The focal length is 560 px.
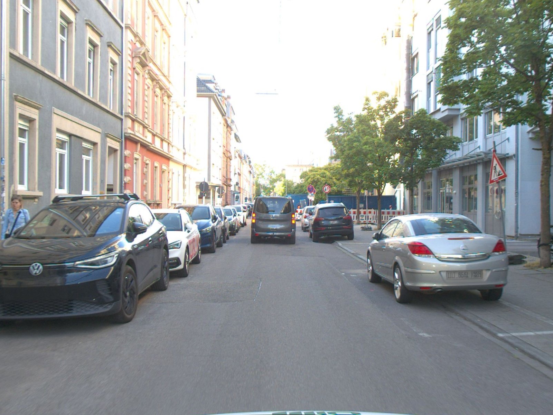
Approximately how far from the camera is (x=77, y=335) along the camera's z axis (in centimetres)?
681

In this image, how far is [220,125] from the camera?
71.1 meters

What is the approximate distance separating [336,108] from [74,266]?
118 ft

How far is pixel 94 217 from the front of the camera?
807 cm

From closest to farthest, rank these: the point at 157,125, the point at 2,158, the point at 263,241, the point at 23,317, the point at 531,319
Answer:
the point at 23,317, the point at 531,319, the point at 2,158, the point at 263,241, the point at 157,125

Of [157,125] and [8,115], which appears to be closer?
[8,115]

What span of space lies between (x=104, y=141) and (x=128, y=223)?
45.7 ft

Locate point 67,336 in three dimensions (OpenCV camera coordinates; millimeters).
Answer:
(-2522, 1481, 6807)

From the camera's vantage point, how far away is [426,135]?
23.2 meters

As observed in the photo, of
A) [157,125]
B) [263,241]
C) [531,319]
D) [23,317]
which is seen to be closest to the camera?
[23,317]

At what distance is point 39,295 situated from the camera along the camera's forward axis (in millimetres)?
6668

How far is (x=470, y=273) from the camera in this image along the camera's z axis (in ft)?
27.6

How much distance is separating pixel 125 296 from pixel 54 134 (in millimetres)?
10637

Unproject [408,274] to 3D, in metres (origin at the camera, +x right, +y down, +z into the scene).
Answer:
(2.12, 1.03, 8.90)

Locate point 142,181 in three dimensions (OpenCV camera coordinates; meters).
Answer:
(-6.38, -1.18, 26.75)

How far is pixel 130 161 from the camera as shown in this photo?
2445 cm

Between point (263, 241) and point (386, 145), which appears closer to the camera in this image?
point (263, 241)

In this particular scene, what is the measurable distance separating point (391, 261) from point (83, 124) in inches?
498

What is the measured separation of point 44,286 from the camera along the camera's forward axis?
6698 mm

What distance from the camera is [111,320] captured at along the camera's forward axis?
7.32m

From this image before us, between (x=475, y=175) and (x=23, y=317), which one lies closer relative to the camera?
(x=23, y=317)

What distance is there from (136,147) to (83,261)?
1921 cm

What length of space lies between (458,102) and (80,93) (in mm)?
11718
